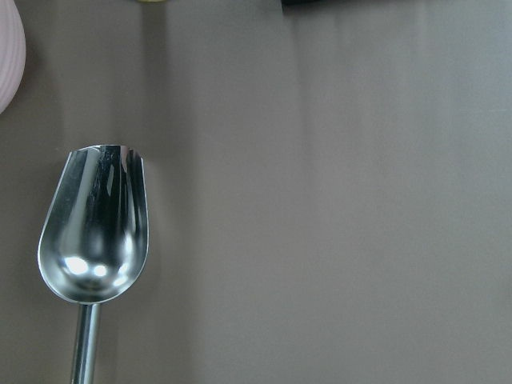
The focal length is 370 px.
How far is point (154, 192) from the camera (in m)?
0.365
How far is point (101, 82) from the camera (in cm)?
36.2
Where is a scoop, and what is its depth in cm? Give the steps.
Pixel: (94, 233)
Endpoints: (38, 245), (137, 278)
Span in the image = √((137 − 38)² + (278 − 245)²) = 104 px
Real span ≈ 9.1 cm
Distance = focal length × real span ÷ span in the image = 370 × 9.1 ÷ 104 = 32.4 cm
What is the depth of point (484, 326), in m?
0.367
